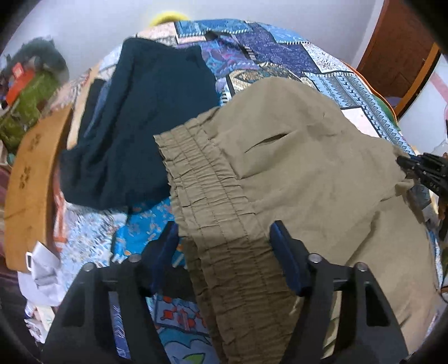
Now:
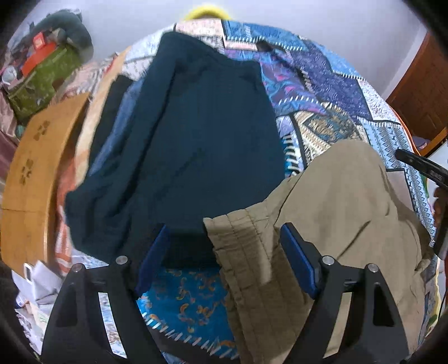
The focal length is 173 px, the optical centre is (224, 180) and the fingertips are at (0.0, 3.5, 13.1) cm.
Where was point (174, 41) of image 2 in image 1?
[132, 43]
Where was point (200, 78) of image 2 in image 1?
[154, 66]
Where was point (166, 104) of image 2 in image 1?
[129, 86]
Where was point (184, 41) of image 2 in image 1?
[139, 42]
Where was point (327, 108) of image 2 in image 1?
[264, 66]
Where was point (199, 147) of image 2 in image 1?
[155, 109]
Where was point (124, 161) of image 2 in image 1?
[101, 126]
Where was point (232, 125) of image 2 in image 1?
[179, 91]
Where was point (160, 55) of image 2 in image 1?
[122, 56]
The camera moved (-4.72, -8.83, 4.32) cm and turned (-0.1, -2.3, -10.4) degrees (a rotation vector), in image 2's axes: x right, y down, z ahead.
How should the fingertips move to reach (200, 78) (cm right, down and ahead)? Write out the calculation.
Match in image 1: (154, 66)
Lens distortion: too large to triangulate
Estimated depth ≈ 20.5 cm
Right of the camera ≈ -3.3 cm
Down from the camera ≈ -14.0 cm
From the fingertips = (right, down, depth) - fingertips = (-3.3, -14.0, 20.5) - (0.0, 3.5, 13.1) = (-3.3, -17.5, 7.4) cm
Would the fingertips close on that exact spot? no
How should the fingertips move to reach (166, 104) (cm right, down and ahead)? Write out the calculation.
Match in image 1: (129, 86)
Lens distortion: too large to triangulate
Estimated depth ≈ 18.1 cm
Right of the camera ≈ -6.9 cm
Down from the camera ≈ -9.0 cm
From the fingertips = (right, down, depth) - fingertips = (-6.9, -9.0, 18.1) - (0.0, 3.5, 13.1) = (-6.9, -12.5, 5.0) cm
Would the fingertips close on that exact spot? no
